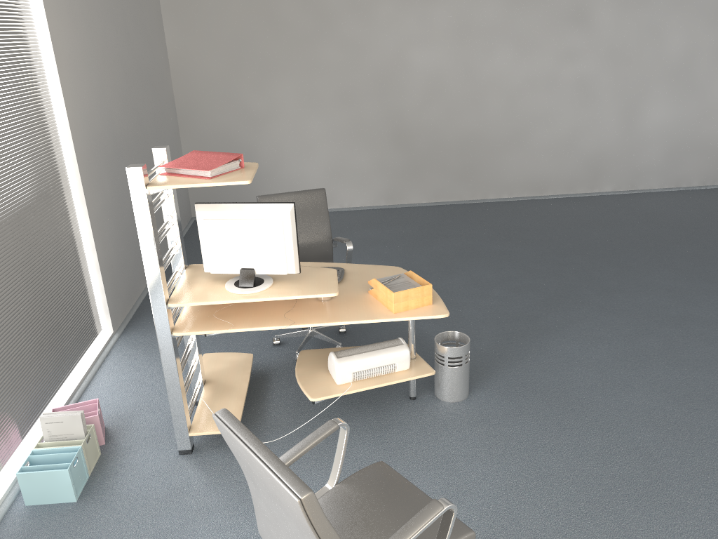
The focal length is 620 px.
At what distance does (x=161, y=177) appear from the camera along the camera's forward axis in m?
2.96

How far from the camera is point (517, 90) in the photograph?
7.24 m

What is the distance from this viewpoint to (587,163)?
7.61 metres

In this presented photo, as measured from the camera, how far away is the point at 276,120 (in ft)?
23.6

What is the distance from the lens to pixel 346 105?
719 cm

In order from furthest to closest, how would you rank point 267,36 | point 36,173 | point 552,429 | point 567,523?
point 267,36
point 36,173
point 552,429
point 567,523

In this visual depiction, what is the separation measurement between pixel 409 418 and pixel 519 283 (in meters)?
2.16

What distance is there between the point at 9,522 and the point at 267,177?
5081mm

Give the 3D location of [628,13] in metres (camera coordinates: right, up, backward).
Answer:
(3.04, 2.88, -7.01)

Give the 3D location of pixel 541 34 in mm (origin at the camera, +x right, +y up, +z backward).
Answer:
(2066, 2660, -7032)

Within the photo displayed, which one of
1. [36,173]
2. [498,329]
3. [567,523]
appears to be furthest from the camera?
[498,329]

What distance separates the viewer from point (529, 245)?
6.14 metres

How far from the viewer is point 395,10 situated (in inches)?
270

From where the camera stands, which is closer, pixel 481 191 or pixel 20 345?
pixel 20 345

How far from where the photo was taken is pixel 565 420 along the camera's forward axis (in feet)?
11.4

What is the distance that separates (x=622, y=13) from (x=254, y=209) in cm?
585

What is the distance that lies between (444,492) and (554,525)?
20.3 inches

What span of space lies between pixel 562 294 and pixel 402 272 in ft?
6.42

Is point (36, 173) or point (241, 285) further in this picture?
point (36, 173)

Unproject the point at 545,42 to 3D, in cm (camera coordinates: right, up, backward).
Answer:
(212, 258, -706)

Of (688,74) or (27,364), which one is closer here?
(27,364)

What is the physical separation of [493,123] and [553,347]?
385 centimetres

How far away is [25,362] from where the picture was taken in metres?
3.48
